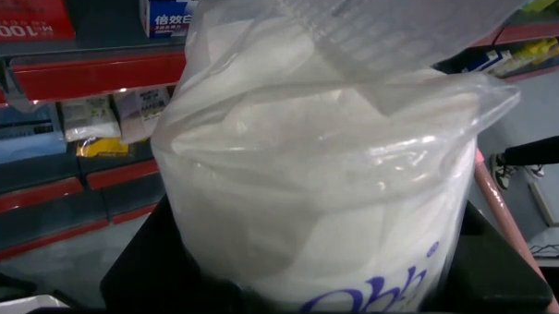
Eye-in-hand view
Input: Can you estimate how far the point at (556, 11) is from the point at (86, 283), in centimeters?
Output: I get 148.9 cm.
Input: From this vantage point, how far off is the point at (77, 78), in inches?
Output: The camera is 11.8 in from the point at (77, 78).
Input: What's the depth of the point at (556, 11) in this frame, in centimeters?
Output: That's 68.4 cm.
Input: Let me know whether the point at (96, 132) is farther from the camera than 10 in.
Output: yep
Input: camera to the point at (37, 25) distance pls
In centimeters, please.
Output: The camera is 26.7 cm from the point at (37, 25).
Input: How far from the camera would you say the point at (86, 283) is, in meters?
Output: Somewhere near 0.996 m.
